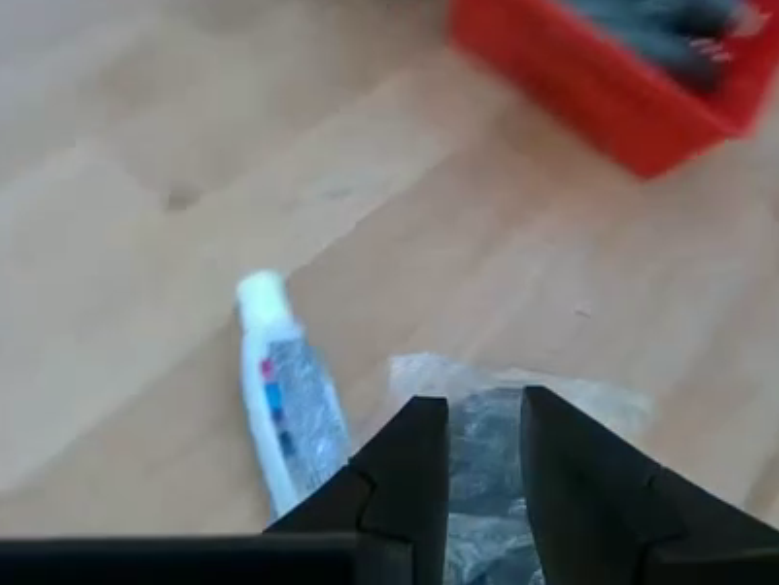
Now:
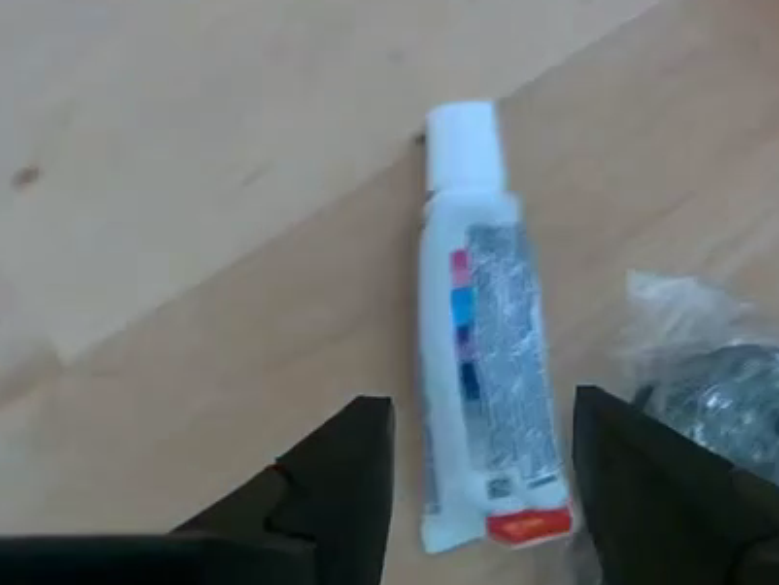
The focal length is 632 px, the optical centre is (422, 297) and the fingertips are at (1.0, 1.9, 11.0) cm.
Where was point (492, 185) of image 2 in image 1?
[282, 318]
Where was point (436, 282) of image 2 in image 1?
[253, 382]
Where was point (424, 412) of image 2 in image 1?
[262, 474]
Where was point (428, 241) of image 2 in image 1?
[245, 359]
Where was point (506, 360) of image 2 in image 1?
[312, 428]
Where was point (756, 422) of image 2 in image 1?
[502, 441]
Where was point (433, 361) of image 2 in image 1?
[260, 436]
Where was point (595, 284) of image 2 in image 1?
[377, 375]
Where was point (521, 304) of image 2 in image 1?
[315, 390]
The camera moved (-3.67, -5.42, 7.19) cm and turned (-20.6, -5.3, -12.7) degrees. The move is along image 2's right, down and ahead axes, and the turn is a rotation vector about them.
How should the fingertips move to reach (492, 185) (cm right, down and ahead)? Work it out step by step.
Match in image 1: (282, 318)
Lens distortion: small
Without the rotation = (282, 318) rotated by (20.6, 5.3, 12.7) degrees = (361, 59)
Shift in x = 361 − 492 = -131 px
Pixels from centre = 361 − 422 = -61 px
Depth = (focal length × move right − pixels from centre × move ahead) ÷ shift = (632 × (-3.67) − (-61) × 7.19) ÷ (-131) = (-2319.44 − (-438.59)) ÷ (-131) = -1880.85 ÷ (-131) = 14.4 cm
Right of the camera = (x − centre x) × depth ÷ focal length = (492 − 422) × 14.4 ÷ 632 = 1.6 cm
Down from the camera = (y − centre y) × depth ÷ focal length = (185 − 297) × 14.4 ÷ 632 = -2.6 cm
From the fingertips = (right, down, depth) − fingertips = (1.6, -2.6, 14.4) − (1.0, 1.9, 11.0) = (0.6, -4.5, 3.4) cm
Would the fingertips close on that exact spot? no
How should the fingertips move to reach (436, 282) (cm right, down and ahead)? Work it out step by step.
Match in image 1: (253, 382)
Lens distortion: small
Without the rotation = (253, 382) rotated by (20.6, 5.3, 12.7) degrees = (322, 121)
Shift in y = 121 − 282 = -161 px
Pixels from centre = 121 − 297 = -176 px
Depth = (focal length × move down − pixels from centre × move ahead) ÷ shift = (632 × (-5.42) − (-176) × 7.19) ÷ (-161) = (-3425.44 − (-1265.44)) ÷ (-161) = -2160 ÷ (-161) = 13.4 cm
Right of the camera = (x − centre x) × depth ÷ focal length = (436 − 422) × 13.4 ÷ 632 = 0.3 cm
Down from the camera = (y − centre y) × depth ÷ focal length = (282 − 297) × 13.4 ÷ 632 = -0.3 cm
From the fingertips = (right, down, depth) − fingertips = (0.3, -0.3, 13.4) − (1.0, 1.9, 11.0) = (-0.7, -2.2, 2.4) cm
Would the fingertips close on that exact spot? no
